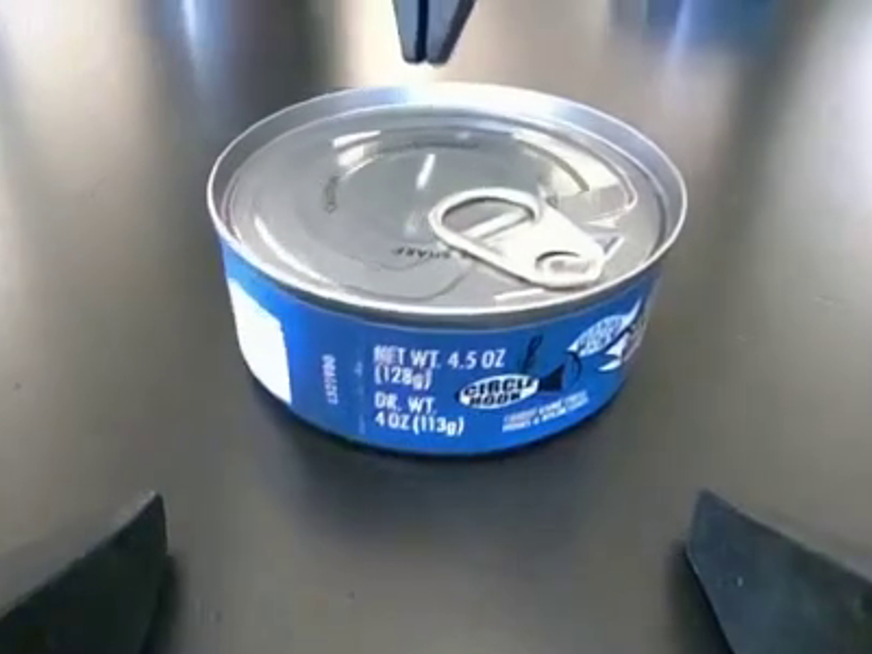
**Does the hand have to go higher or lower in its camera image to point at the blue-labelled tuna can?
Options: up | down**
up

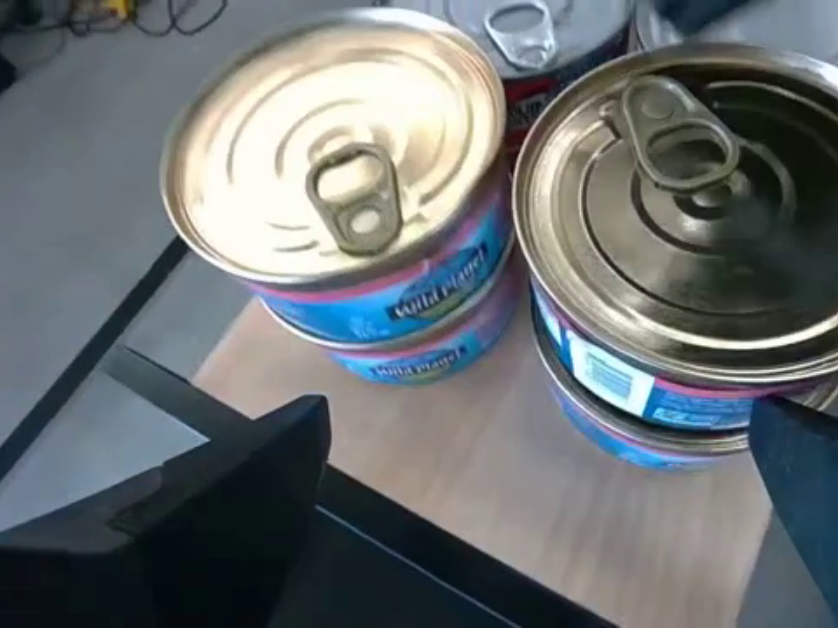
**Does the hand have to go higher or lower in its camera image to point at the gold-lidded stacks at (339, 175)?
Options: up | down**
up

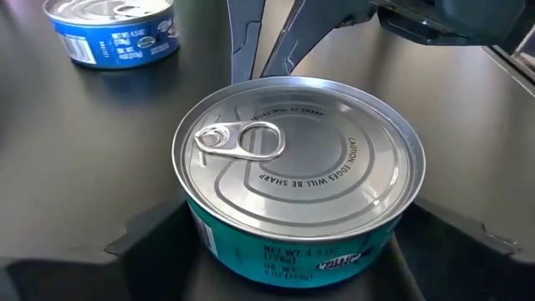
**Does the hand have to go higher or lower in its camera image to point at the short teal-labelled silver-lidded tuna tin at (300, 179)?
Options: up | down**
up

